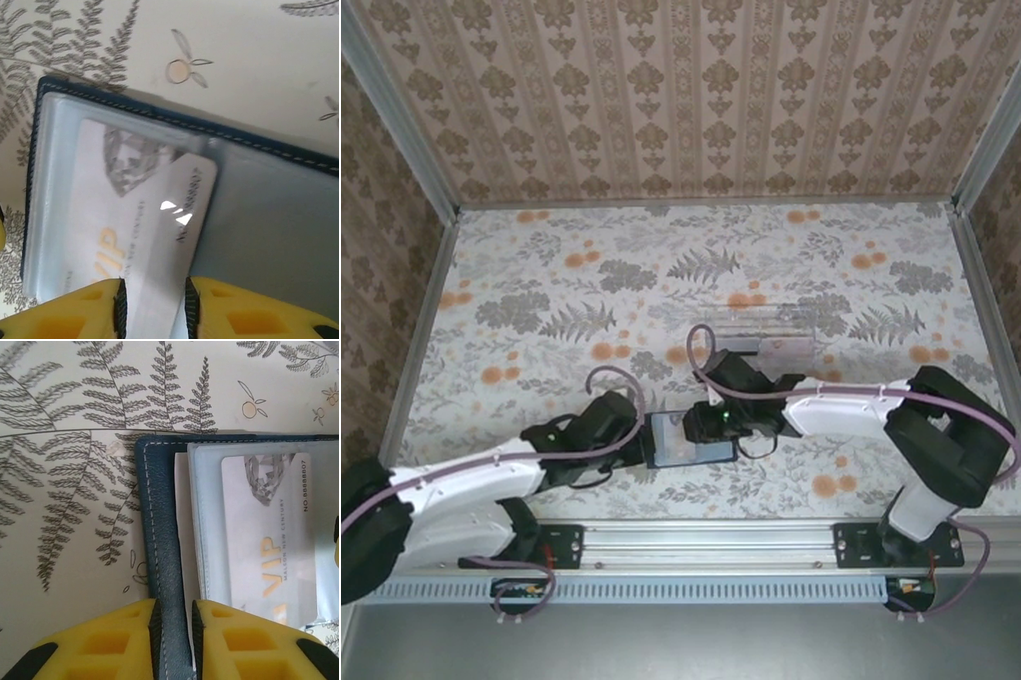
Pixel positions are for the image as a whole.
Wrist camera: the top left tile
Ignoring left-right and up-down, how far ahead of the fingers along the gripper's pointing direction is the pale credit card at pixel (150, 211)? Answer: 2.3 cm.
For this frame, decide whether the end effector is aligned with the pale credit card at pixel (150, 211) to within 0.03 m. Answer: Yes.
